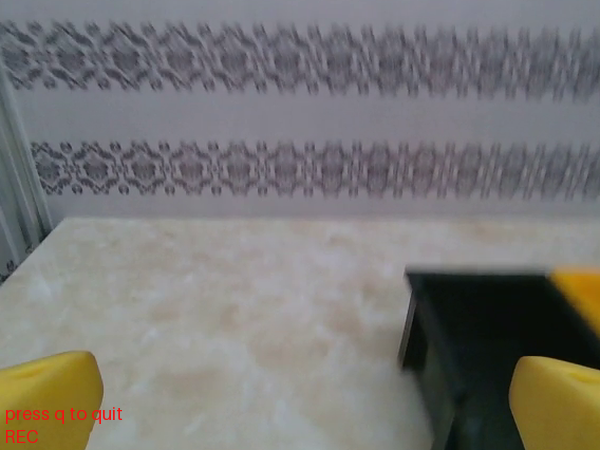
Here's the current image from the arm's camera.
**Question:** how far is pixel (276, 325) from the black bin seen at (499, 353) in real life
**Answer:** Just about 199 millimeters.

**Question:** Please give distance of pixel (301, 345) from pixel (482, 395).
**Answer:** Just about 151 millimeters.

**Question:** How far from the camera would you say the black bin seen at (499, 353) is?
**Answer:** The depth is 361 millimeters.

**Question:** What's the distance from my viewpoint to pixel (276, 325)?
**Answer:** 389 millimeters.

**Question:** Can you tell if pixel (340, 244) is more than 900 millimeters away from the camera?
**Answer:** No.

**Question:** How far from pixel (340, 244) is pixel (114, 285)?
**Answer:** approx 260 millimeters

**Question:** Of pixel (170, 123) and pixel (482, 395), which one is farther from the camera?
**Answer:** Pixel (170, 123) is more distant.

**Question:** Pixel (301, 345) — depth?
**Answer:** 369 millimeters or so.

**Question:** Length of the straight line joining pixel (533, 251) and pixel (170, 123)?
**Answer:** ~472 millimeters

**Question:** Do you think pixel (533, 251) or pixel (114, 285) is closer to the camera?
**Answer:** It's pixel (114, 285).

